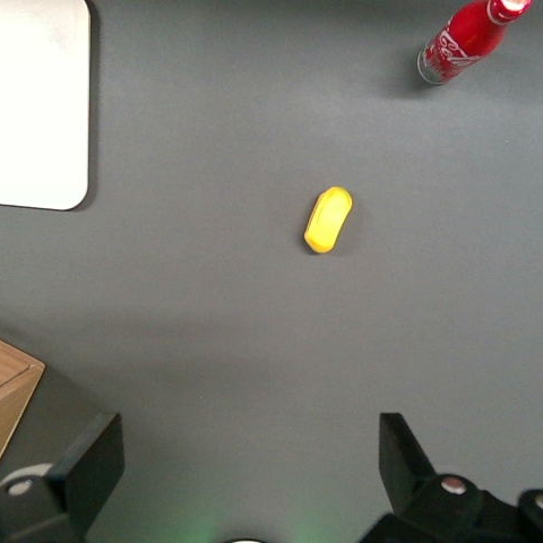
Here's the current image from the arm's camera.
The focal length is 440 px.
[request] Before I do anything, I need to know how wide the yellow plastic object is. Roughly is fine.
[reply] 0.04 metres
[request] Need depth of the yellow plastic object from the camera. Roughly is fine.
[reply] 0.52 metres
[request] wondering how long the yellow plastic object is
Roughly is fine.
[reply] 0.08 metres
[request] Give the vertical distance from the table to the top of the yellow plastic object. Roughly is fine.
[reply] 0.04 metres
